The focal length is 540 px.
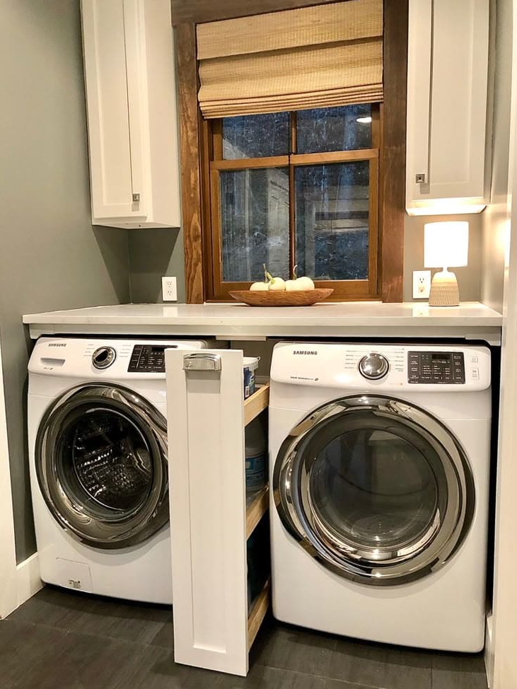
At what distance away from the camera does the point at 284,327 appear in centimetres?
171

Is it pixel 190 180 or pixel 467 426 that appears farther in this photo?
pixel 190 180

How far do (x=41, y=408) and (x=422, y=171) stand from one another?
5.31 feet

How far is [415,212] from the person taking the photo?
2189 mm

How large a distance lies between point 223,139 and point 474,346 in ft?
5.42

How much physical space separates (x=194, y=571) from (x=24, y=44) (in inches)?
75.3

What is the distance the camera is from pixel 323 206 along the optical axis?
8.26 ft

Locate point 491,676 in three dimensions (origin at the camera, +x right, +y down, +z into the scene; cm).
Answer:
(63, 90, 146)

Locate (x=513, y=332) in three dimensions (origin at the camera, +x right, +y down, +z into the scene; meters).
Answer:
(0.63, -0.03, 1.34)

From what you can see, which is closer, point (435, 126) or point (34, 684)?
point (34, 684)

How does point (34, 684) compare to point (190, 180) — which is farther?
point (190, 180)

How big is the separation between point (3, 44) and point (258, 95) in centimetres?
104

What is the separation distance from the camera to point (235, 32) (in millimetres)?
2391

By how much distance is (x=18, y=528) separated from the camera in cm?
195

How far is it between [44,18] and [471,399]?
2.07 meters

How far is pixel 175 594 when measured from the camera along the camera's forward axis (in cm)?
157

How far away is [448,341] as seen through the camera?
5.52ft

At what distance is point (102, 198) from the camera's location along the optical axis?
7.62ft

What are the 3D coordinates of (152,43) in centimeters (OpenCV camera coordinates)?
(-45, -128, 228)

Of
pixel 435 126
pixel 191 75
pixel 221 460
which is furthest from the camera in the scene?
pixel 191 75

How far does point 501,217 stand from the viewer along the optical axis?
163cm

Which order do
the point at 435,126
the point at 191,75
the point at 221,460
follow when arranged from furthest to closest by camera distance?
the point at 191,75
the point at 435,126
the point at 221,460

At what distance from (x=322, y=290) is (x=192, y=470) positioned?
0.96 metres
